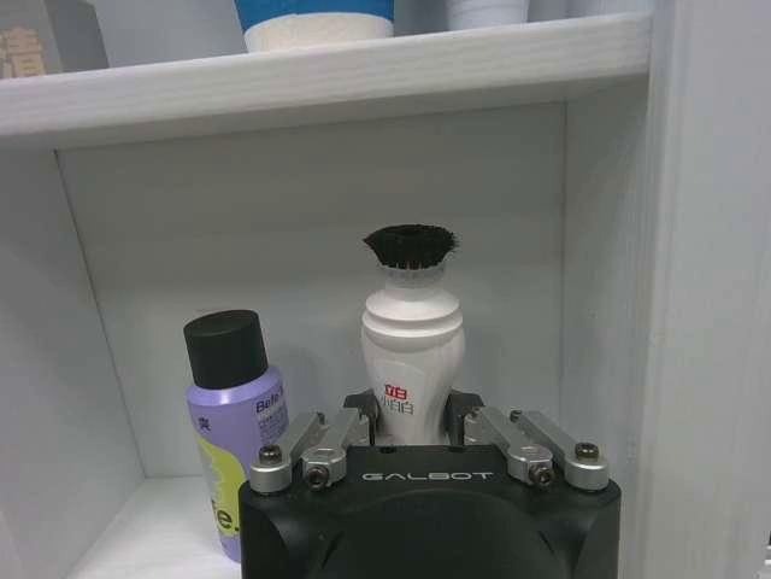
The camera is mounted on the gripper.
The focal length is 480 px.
### Before I do anything, I need to know how wide the black cap at (225, 349) is. Measure in m.
0.031 m.

### Say the depth of the black cap at (225, 349). Measure in m.
0.204 m.

### The white bottle at (413, 343) is how far from the camera? Measure in m.
0.179 m.

